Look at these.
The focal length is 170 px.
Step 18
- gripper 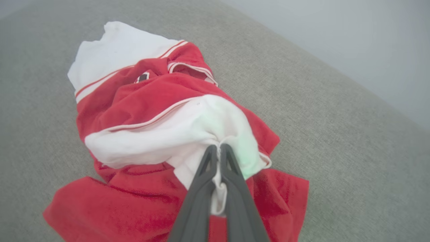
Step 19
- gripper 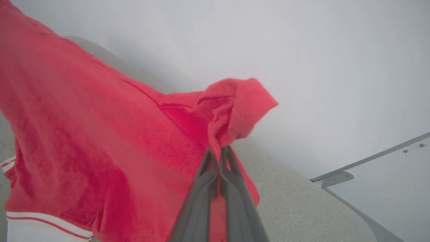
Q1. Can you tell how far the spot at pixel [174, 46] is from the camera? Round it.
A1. 48cm

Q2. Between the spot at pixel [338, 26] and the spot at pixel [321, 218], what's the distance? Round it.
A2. 39cm

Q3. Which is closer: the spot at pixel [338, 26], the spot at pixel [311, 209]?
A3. The spot at pixel [338, 26]

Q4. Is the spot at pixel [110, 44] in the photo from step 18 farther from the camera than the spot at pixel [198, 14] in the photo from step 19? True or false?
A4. False

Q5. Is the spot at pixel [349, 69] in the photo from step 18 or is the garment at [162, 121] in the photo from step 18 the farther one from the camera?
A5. The spot at pixel [349, 69] in the photo from step 18

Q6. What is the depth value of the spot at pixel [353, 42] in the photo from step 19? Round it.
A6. 29cm

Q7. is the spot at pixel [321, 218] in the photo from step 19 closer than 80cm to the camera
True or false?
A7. True

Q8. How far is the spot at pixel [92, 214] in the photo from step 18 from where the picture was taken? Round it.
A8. 11cm

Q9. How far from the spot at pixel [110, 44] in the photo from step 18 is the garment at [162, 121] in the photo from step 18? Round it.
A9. 18cm

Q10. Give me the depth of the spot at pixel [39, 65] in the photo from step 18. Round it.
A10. 23cm

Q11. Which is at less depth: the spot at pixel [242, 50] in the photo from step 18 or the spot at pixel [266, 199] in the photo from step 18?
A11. The spot at pixel [266, 199] in the photo from step 18

